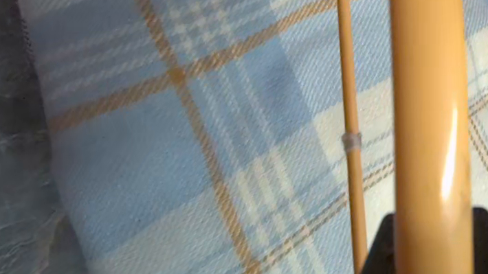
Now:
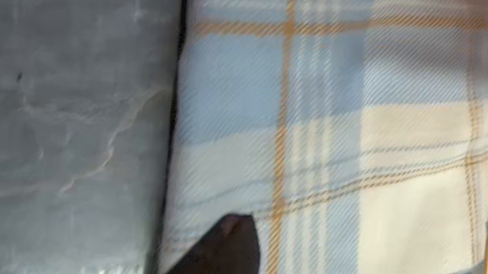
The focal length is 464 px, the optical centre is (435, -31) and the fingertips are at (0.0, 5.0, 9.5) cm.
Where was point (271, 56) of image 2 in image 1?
[168, 116]
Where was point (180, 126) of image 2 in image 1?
[81, 240]
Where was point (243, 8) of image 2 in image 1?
[104, 79]
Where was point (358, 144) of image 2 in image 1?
[323, 158]
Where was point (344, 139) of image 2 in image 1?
[303, 161]
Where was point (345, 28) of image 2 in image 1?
[249, 45]
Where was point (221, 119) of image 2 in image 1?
[133, 209]
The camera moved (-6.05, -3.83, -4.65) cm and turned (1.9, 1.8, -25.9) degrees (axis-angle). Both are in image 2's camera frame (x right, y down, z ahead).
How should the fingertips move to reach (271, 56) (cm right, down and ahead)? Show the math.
Match in image 1: (168, 116)
Lens distortion: small
Corrected for the turn = (168, 116) rotated by (-1.9, -1.8, 25.9) degrees = (105, -3)
Shift in x = 105 - 271 = -166 px
Pixels from centre = 105 - 435 = -330 px
Depth = (focal length × move right - pixels from centre × move ahead) / shift = (464 × (-6.05) - (-330) × (-4.65)) / (-166) = (-2807.2 - 1534.5) / (-166) = -4341.7 / (-166) = 26.2 cm
Right of the camera ≈ -9.3 cm
Down from the camera ≈ 4.6 cm
Offset = (right, down, depth) - fingertips = (-9.3, 4.6, 26.2) - (0.0, 5.0, 9.5) = (-9.3, -0.4, 16.7) cm
Is that point where the fingertips would close? no
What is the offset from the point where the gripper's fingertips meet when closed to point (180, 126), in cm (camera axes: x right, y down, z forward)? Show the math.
Match in image 1: (81, 240)
Lens distortion: small
Corrected for the turn = (81, 240) rotated by (-1.9, -1.8, 25.9) degrees = (-39, 74)
Shift in x = -39 - 180 = -219 px
Pixels from centre = -39 - 435 = -474 px
Depth = (focal length × move right - pixels from centre × move ahead) / shift = (464 × (-6.05) - (-474) × (-4.65)) / (-219) = (-2807.2 - 2204.1) / (-219) = -5011.3 / (-219) = 22.9 cm
Right of the camera ≈ -12.6 cm
Down from the camera ≈ 7.3 cm
Offset = (right, down, depth) - fingertips = (-12.6, 7.3, 22.9) - (0.0, 5.0, 9.5) = (-12.6, 2.3, 13.4) cm
Is that point where the fingertips would close? no
